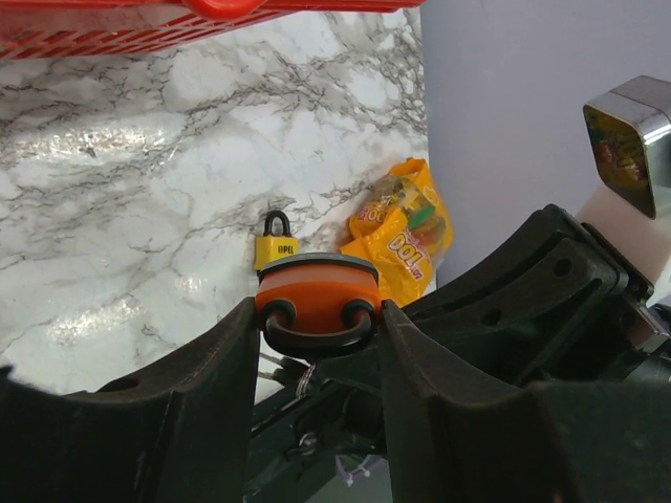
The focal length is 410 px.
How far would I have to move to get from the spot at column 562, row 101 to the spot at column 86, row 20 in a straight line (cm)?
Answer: 57.2 centimetres.
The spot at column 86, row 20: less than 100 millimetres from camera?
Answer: No.
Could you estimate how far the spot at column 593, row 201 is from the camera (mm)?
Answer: 184 millimetres.
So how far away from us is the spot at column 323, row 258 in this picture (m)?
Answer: 0.152 metres.
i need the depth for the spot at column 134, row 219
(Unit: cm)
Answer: 33.5 centimetres.
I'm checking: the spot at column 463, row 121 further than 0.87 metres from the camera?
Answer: No.
